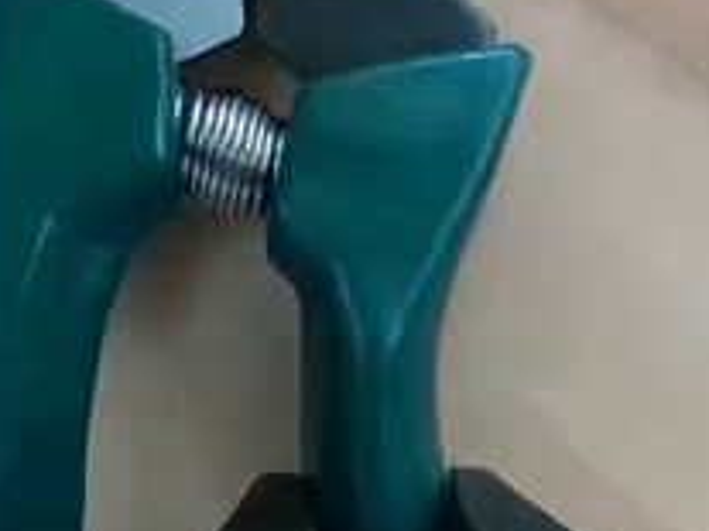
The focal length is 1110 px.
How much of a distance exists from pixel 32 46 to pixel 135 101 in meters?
0.010

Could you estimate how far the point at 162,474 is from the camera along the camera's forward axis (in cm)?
11.8

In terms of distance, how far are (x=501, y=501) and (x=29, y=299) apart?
0.149ft

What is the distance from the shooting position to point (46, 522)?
0.321 ft

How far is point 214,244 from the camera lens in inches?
4.61

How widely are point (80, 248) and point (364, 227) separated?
0.025m

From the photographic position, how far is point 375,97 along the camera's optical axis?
0.102m

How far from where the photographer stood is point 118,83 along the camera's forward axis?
99 millimetres

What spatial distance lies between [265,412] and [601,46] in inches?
1.97

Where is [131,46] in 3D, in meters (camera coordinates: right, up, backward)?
(-0.020, 0.019, -0.099)

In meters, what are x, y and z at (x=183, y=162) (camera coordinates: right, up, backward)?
(-0.016, 0.009, -0.102)

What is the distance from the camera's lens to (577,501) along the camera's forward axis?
0.371 feet

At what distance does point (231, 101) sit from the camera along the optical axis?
10.3cm

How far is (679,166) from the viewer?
0.367 ft

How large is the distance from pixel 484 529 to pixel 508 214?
36mm

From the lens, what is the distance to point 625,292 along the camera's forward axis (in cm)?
11.2

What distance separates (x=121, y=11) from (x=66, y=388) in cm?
3.4

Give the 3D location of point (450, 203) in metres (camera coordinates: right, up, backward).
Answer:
(0.008, 0.005, -0.101)
